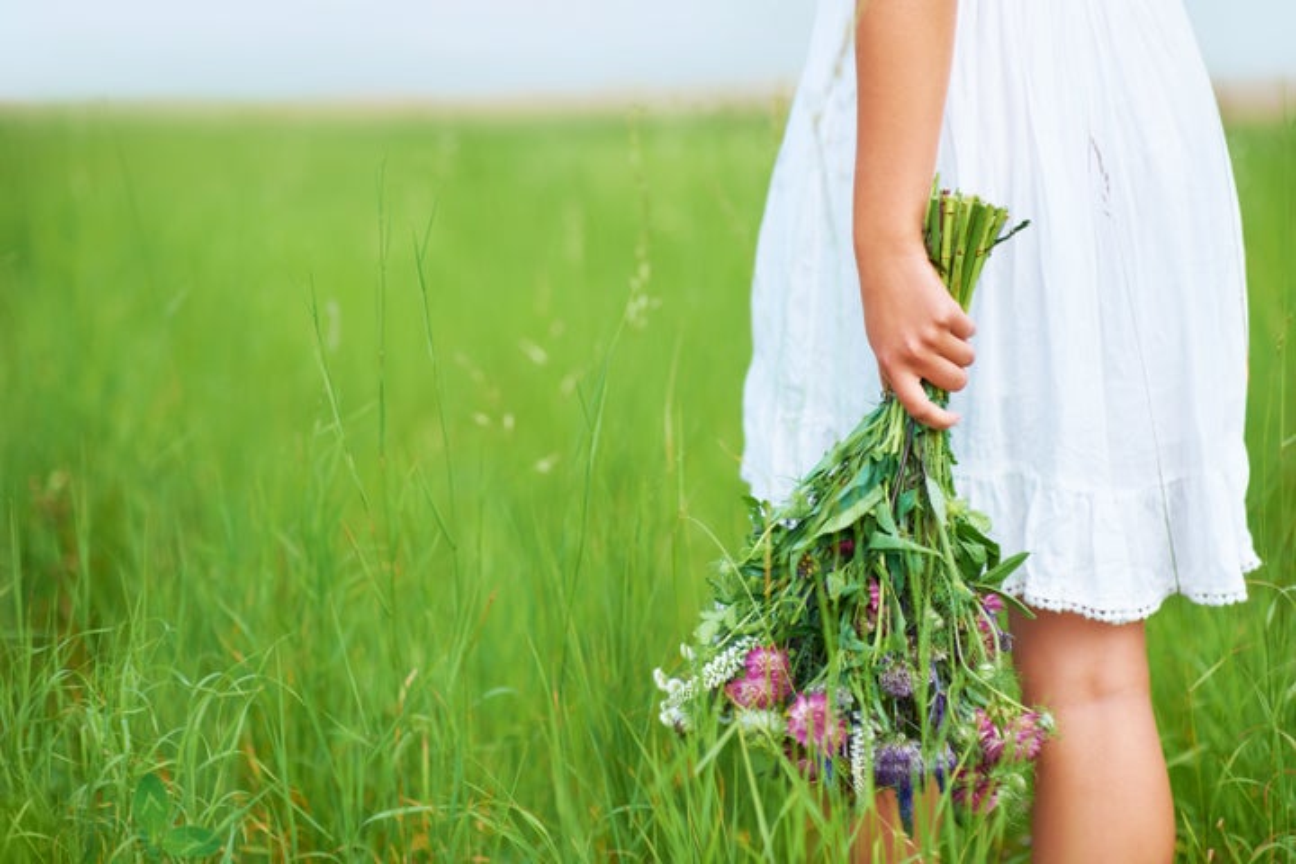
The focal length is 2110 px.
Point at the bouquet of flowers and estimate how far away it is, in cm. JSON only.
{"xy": [872, 607], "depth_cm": 151.9}
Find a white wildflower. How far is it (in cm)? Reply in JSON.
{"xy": [861, 753], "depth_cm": 150.8}
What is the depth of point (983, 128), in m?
1.605
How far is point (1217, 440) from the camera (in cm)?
162.7
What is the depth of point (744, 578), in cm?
157.9
